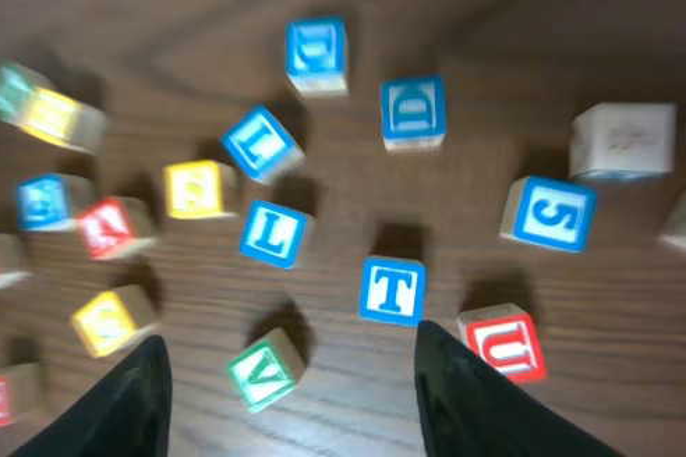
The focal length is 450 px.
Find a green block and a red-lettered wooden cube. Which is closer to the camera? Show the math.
Green block: at (264, 381), depth: about 23.9 cm
Red-lettered wooden cube: at (115, 222), depth: about 26.7 cm
Comparison: 23.9 < 26.7
Answer: green block
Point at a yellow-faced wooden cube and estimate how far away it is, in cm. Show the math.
Position in the image: (198, 180)
Edge pixels: (166, 189), (233, 189)
Span in pixels = 233 - 166 = 67 px
Real span: about 3.8 cm
Distance = focal length * real span / span in pixels = 450 * 3.8 / 67 = 25.5 cm
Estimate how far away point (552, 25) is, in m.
0.241
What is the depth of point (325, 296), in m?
0.264
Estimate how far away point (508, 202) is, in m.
0.236
